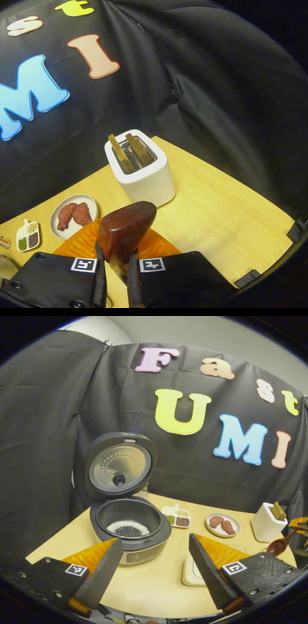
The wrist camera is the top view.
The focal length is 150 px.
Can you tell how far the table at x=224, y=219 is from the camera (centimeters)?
Approximately 29.8 centimeters.
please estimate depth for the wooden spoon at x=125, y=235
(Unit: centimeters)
Approximately 6.4 centimeters.
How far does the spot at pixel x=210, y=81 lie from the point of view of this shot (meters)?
Approximately 0.633 meters.
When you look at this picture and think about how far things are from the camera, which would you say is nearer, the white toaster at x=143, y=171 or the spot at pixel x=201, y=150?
The white toaster at x=143, y=171.
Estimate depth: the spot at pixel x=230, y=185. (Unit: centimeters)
Approximately 37.3 centimeters.
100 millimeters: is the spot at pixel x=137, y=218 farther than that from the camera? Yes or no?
No.
